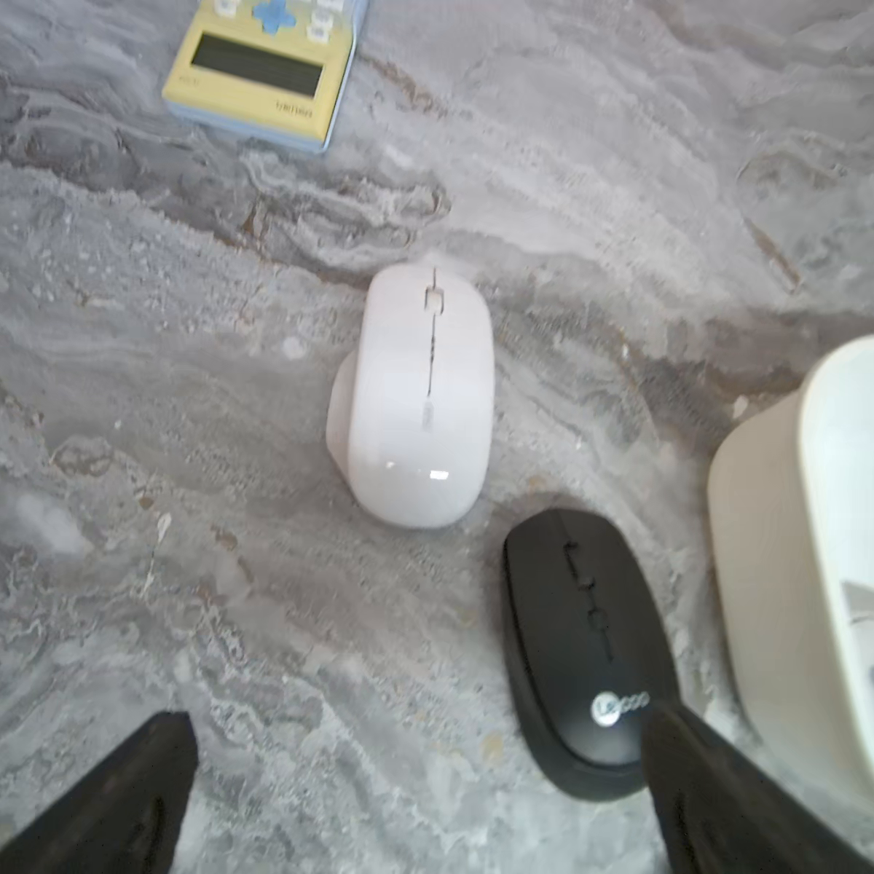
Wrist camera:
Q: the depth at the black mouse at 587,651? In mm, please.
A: The camera is 171 millimeters from the black mouse at 587,651.
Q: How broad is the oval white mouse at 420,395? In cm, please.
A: I'd put it at 7.1 centimeters.
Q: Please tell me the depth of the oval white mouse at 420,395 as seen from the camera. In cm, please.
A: That's 18.6 centimeters.
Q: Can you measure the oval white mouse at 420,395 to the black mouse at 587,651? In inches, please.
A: roughly 4.1 inches
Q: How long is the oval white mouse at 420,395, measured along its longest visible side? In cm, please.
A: Roughly 11.0 centimeters.
